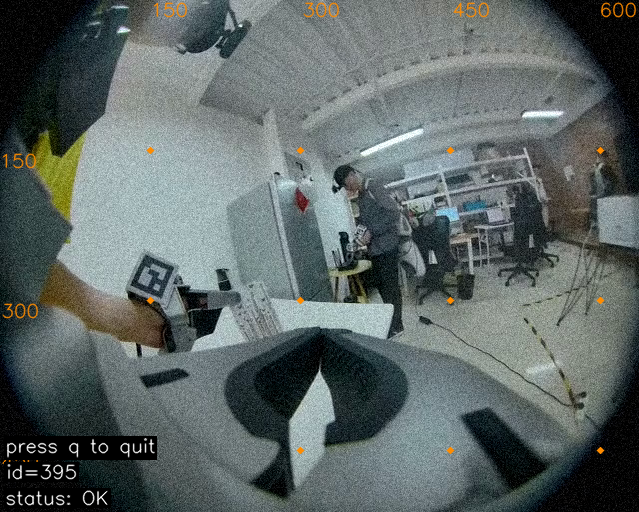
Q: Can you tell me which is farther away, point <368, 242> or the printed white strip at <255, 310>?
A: point <368, 242>
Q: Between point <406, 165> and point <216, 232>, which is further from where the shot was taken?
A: point <406, 165>
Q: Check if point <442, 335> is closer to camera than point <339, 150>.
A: yep
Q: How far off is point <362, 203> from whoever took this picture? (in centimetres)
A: 129
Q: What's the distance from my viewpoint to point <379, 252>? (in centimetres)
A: 121
